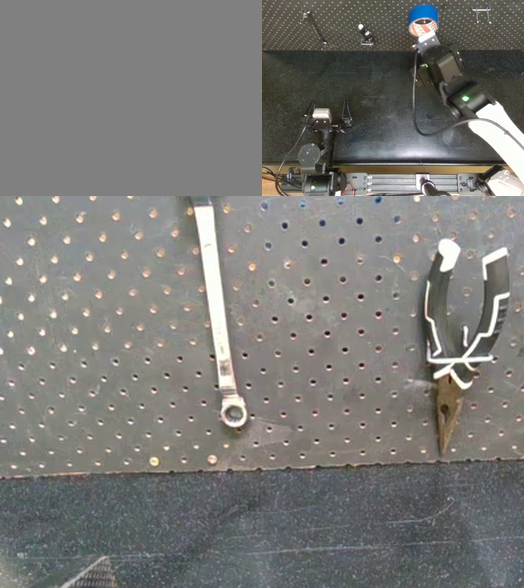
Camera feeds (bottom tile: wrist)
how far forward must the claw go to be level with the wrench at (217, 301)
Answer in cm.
23.8 cm ahead.
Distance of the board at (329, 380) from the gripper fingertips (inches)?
The fingertips are 10.1 in from the board at (329, 380).
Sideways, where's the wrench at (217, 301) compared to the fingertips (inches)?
3.3 in to the left to line up with the wrench at (217, 301).
